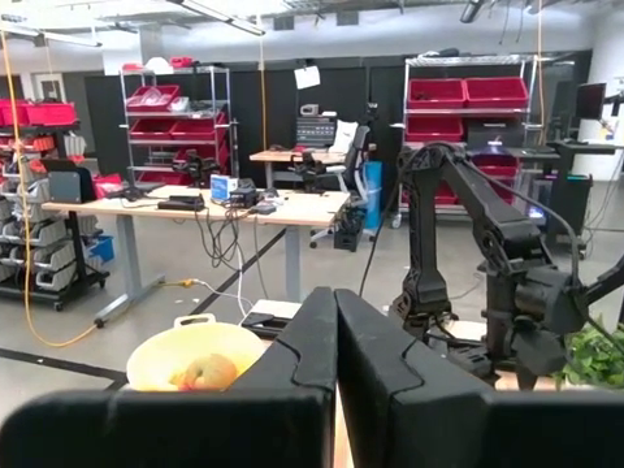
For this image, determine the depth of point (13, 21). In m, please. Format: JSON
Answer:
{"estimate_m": 4.86}
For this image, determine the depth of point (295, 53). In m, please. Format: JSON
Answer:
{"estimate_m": 5.05}
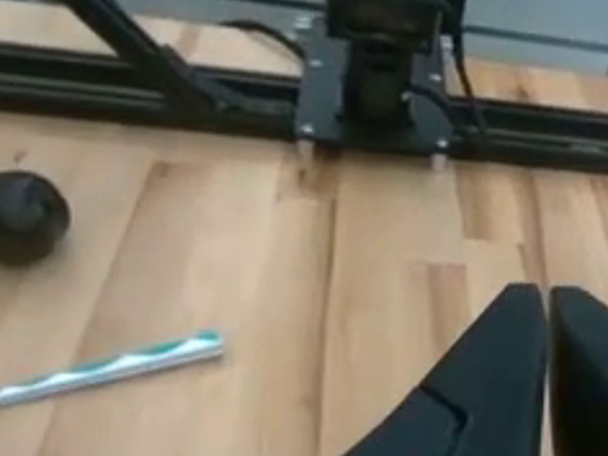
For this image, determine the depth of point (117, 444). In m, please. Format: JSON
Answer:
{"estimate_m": 0.47}
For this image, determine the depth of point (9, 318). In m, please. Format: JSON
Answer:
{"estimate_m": 0.53}
